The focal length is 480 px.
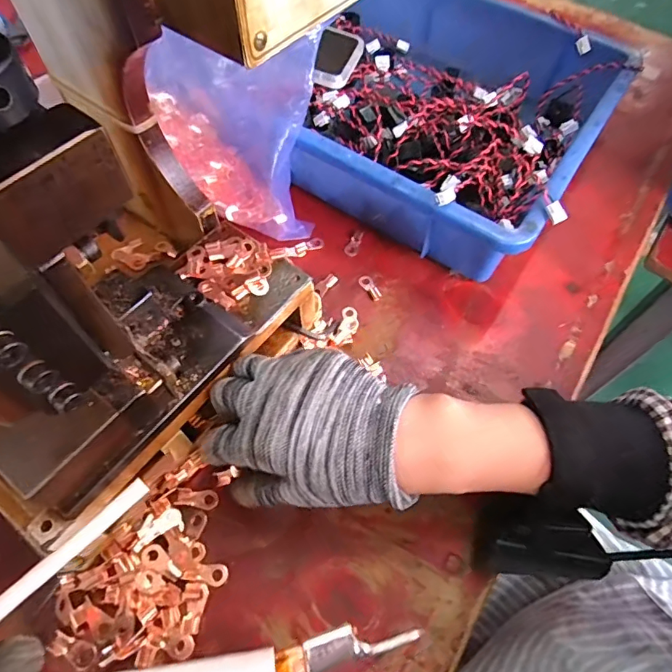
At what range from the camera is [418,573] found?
289mm

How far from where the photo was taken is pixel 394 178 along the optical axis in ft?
1.117

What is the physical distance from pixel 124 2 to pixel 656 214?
0.445 metres

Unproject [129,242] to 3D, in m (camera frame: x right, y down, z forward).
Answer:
(-0.167, -0.076, 0.389)

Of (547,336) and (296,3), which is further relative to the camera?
(547,336)

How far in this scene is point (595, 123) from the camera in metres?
0.382

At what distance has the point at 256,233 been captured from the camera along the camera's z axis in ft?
1.310

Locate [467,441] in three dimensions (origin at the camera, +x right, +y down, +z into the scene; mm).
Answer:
(70, 57, 257)

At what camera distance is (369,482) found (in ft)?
0.813

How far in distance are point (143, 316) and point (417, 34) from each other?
1.543ft

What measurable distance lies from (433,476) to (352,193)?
0.239 metres

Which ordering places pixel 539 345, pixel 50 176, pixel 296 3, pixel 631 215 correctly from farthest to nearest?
pixel 631 215 → pixel 539 345 → pixel 296 3 → pixel 50 176

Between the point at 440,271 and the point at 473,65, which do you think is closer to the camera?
the point at 440,271

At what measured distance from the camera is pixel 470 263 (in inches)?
14.55

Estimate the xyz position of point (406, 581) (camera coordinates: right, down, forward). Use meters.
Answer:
(0.042, 0.144, 0.287)

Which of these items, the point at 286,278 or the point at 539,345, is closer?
the point at 286,278

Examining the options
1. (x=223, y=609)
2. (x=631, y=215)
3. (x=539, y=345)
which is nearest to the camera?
(x=223, y=609)

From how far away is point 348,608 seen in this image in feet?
0.918

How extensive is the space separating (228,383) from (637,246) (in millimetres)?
370

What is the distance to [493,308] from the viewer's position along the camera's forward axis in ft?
1.248

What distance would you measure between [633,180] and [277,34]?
1.318ft

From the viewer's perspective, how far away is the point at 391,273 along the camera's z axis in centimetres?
39.5

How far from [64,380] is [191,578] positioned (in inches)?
6.37
